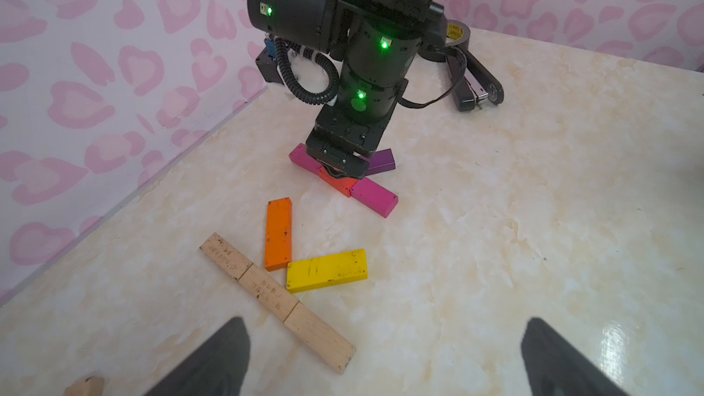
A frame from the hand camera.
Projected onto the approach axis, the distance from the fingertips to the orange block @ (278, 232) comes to 9 in.
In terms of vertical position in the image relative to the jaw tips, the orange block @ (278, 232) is further up.
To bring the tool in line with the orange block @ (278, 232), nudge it left.
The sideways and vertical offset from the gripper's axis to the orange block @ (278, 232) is 5 in to the left and 6 in down.
